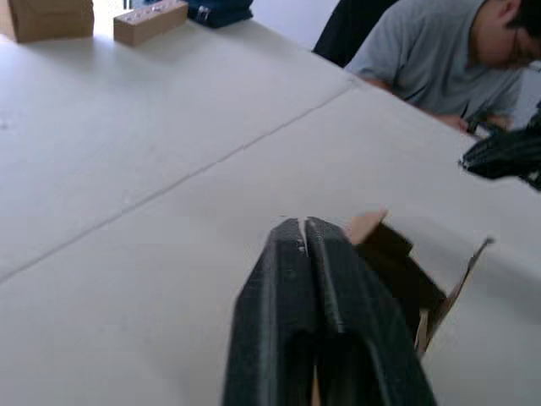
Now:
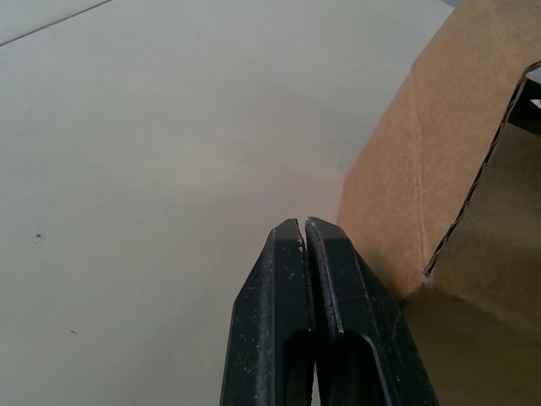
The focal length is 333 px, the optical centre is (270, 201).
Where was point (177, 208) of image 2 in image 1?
[224, 300]
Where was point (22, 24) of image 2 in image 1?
[170, 184]
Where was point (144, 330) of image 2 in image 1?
[195, 359]
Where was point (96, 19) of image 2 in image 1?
[206, 180]
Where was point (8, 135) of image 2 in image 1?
[154, 249]
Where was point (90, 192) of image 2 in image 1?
[184, 284]
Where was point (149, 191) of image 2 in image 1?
[212, 288]
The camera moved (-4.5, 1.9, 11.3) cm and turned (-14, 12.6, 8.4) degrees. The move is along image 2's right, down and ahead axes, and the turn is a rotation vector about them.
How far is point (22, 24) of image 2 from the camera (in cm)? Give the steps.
Same point in image 1: (170, 184)
Lens distortion: small
Without the rotation = (170, 184) rotated by (14, -12.6, -8.4) degrees = (69, 117)
Shift in y = 117 - 24 = 93 px
Pixels from centre = 117 - 201 = -84 px
Depth = (focal length * move down - pixels from centre * move ahead) / shift = (333 * 1.9 - (-84) * 11.3) / 93 = (632.7 - (-949.2)) / 93 = 1581.9 / 93 = 17.0 cm
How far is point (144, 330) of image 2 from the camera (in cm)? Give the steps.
Same point in image 1: (195, 359)
Lens distortion: small
Without the rotation = (195, 359) rotated by (14, -12.6, -8.4) degrees = (141, 289)
Shift in y = 289 - 330 = -41 px
Pixels from centre = 289 - 201 = 88 px
Depth = (focal length * move down - pixels from centre * move ahead) / shift = (333 * 1.9 - 88 * 11.3) / (-41) = (632.7 - 994.4) / (-41) = -361.7 / (-41) = 8.8 cm
